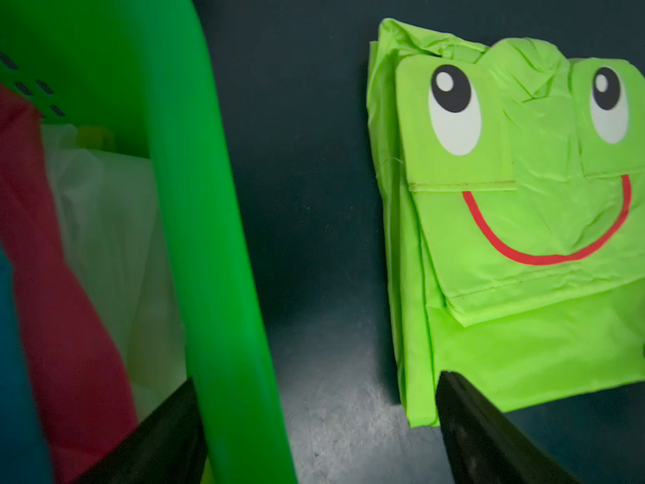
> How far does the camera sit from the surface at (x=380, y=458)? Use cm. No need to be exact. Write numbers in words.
Sixteen centimetres.
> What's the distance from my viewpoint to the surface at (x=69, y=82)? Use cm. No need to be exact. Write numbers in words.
Ten centimetres.
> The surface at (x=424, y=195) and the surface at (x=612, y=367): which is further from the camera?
The surface at (x=612, y=367).
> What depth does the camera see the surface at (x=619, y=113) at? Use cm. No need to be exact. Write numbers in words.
Nineteen centimetres.
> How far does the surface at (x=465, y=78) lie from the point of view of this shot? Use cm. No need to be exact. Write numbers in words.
Sixteen centimetres.
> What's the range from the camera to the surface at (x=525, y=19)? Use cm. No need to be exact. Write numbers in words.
Twenty centimetres.
